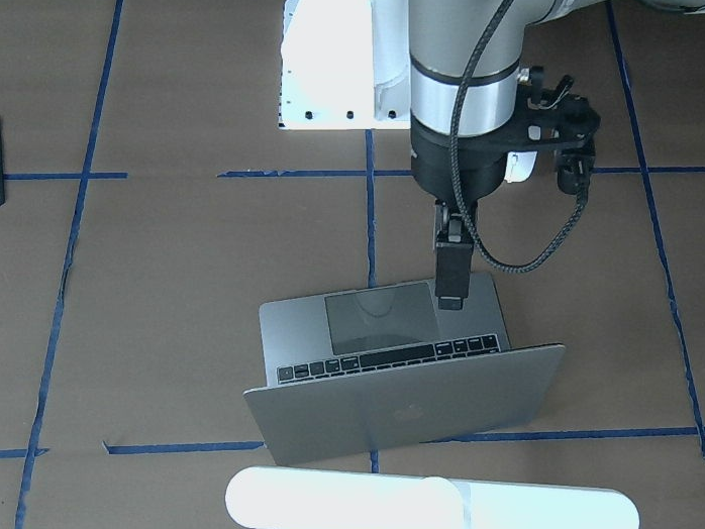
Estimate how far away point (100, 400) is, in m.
0.84
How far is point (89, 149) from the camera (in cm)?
99.5
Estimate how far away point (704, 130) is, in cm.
106.0
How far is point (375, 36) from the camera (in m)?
0.94
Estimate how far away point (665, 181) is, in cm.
101.7
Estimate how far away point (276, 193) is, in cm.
97.3
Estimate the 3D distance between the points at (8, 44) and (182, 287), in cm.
52.7
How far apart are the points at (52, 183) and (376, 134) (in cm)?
45.8
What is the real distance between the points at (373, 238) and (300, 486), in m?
0.55
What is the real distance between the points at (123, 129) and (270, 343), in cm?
42.0
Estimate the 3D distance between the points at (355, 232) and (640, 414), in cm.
44.7
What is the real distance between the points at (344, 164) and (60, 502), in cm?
57.7
